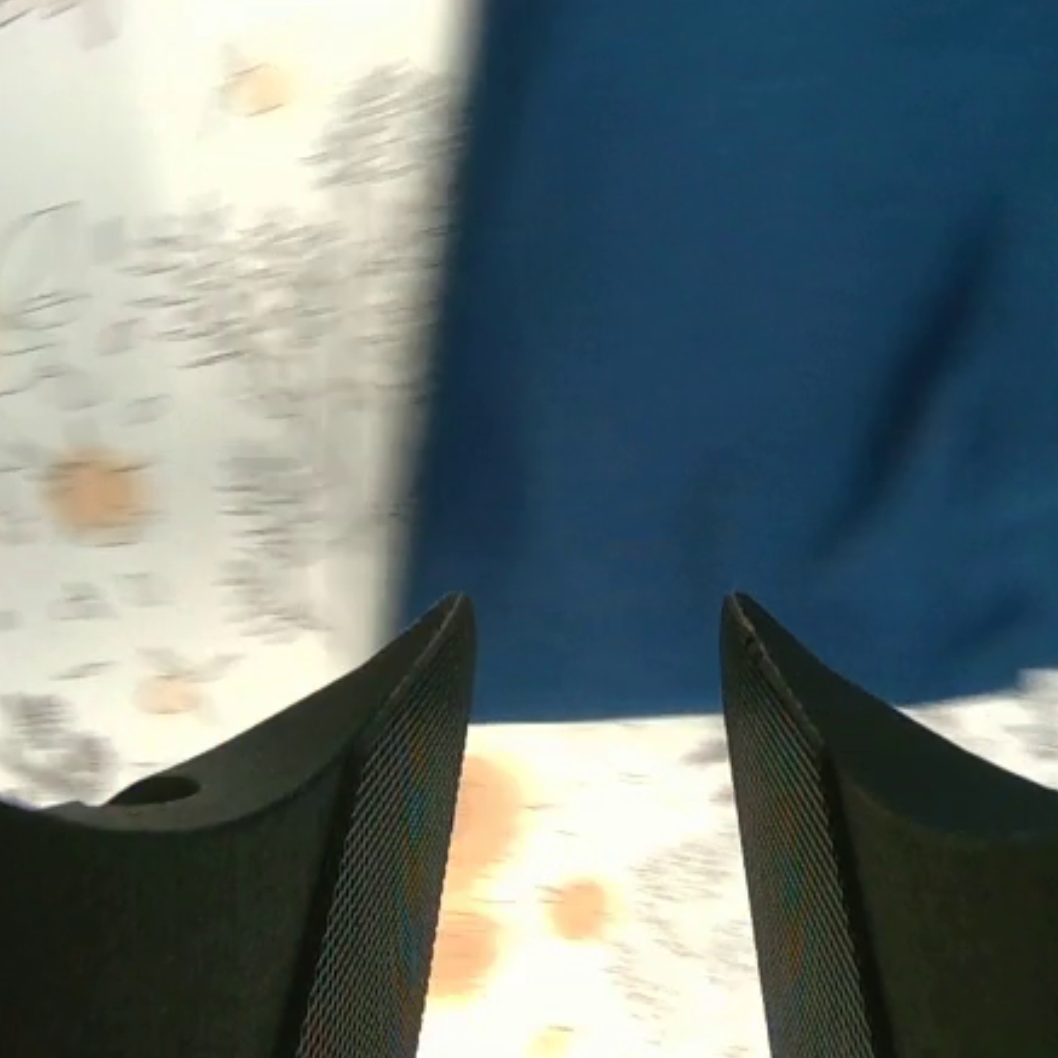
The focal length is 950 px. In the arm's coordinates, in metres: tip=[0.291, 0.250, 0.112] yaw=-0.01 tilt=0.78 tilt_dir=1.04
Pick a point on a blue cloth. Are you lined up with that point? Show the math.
Blue cloth: at (911, 294)
Where the gripper would land if lowered vertically: (439, 503)
Gap right in the image ≈ 0.132 m
Gap up in the image ≈ 0.048 m
Image right, in the arm's axes = (cos(yaw), sin(yaw)) = (cos(-0.01), sin(-0.01)) = (1.000, -0.010)
Image up, in the arm's axes = (-sin(yaw), cos(yaw)) = (0.010, 1.000)
Move = gap right × image right + gap up × image up = 0.132 × (1.000, -0.010) + 0.048 × (0.010, 1.000) = (0.132, 0.047) m
Target = tip + move = (0.291, 0.250) + (0.132, 0.047) = (0.423, 0.297) m
Distance to move = √(0.132² + 0.047²) = 0.140 m
Lined up (within 0.02 m)? 0.140 ≥ 0.02, so no
